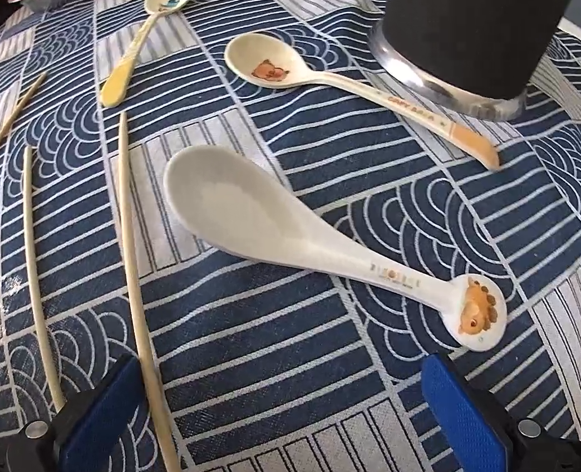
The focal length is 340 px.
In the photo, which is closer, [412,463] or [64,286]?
[412,463]

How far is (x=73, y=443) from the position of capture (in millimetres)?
56

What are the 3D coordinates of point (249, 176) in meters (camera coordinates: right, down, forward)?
(-0.015, -0.022, 0.123)

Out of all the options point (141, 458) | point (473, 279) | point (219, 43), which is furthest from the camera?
point (219, 43)

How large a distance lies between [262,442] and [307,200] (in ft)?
0.310

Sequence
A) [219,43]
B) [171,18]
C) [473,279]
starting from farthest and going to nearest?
[171,18], [219,43], [473,279]

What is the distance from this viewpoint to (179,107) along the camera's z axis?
0.551ft

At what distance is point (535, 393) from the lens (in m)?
0.103

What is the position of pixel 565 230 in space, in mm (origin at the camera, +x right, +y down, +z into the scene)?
(145, -6, 138)

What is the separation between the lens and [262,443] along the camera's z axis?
0.099 meters

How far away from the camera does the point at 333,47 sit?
18.6 centimetres

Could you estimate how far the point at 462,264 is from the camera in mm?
129

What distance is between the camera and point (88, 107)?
0.570 feet

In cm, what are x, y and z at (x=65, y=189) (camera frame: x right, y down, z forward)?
(-11.3, -2.6, 14.5)

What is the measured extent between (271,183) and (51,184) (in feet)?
0.396

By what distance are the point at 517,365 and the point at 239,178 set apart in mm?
132

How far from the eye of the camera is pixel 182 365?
4.33 inches

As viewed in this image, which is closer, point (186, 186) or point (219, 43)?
point (186, 186)

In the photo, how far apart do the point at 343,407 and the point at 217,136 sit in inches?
5.08

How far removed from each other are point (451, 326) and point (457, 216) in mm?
50

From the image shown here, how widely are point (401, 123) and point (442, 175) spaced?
0.036 metres

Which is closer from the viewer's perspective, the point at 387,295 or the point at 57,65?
the point at 387,295

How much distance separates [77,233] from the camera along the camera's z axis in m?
0.134
